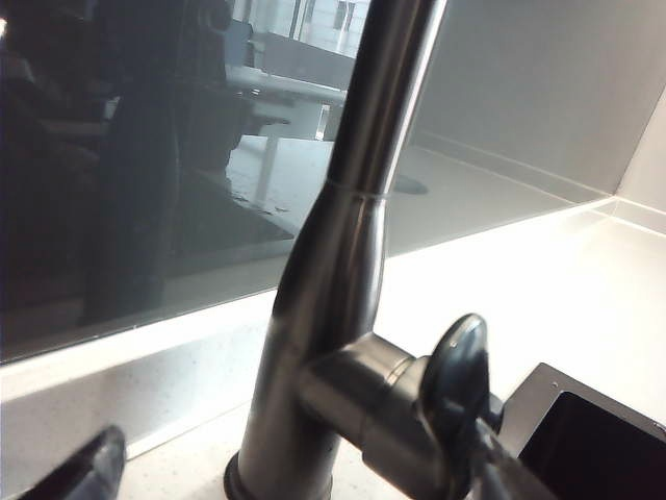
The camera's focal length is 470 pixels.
What's the camera depth reading for the spot at [384, 199]? -> The camera is 7 in from the spot at [384, 199].
what depth is the spot at [165, 394] at -> The camera is 8 in from the spot at [165, 394].
Quick one: depth of the spot at [366, 219]? -> It's 6 in away.
